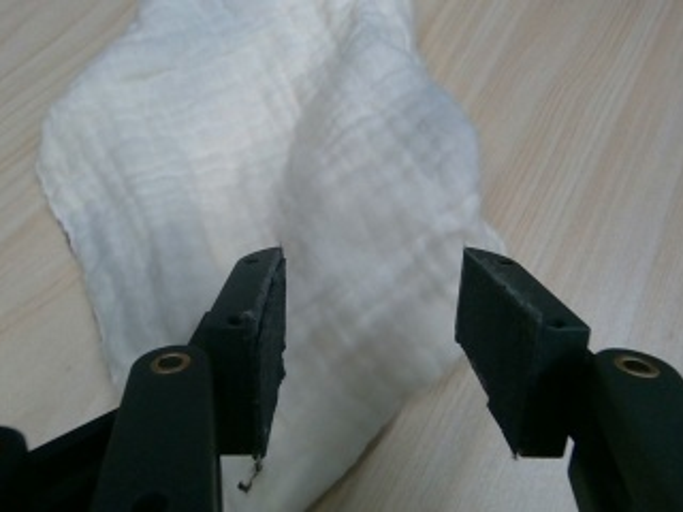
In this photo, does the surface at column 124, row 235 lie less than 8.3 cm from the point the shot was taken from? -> No
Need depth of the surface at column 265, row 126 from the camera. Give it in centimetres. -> 17.6 cm
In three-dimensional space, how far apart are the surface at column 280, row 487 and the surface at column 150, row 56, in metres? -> 0.173 m
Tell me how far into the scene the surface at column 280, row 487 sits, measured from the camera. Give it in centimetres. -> 11.9 cm
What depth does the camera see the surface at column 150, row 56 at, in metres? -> 0.191 m
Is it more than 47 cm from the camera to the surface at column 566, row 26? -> No
